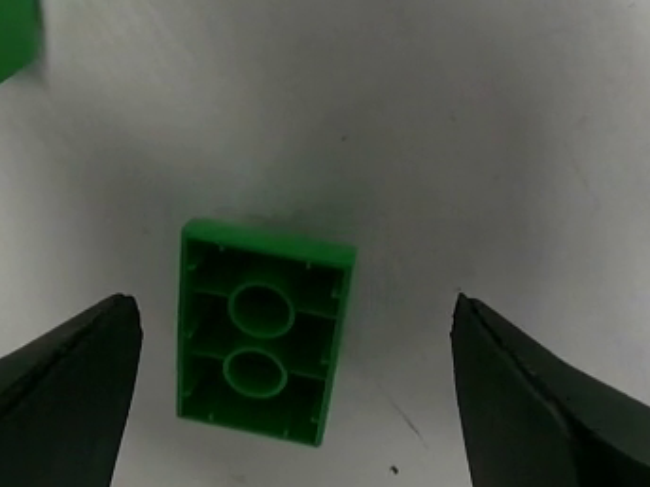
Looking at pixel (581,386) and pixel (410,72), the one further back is pixel (410,72).
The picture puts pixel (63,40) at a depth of 14.0 cm.
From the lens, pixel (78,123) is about 14.9 cm away.
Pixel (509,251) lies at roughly 14.9 cm from the camera.
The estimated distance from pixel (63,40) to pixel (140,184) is 3.2 cm.
